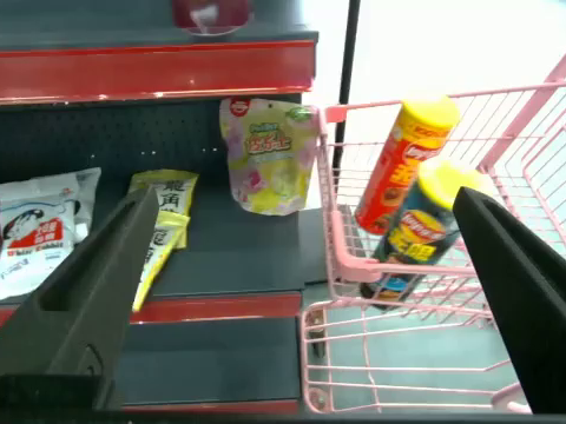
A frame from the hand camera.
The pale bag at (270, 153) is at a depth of 691 millimetres.
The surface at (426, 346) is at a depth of 1128 millimetres.
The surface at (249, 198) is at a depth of 737 millimetres.
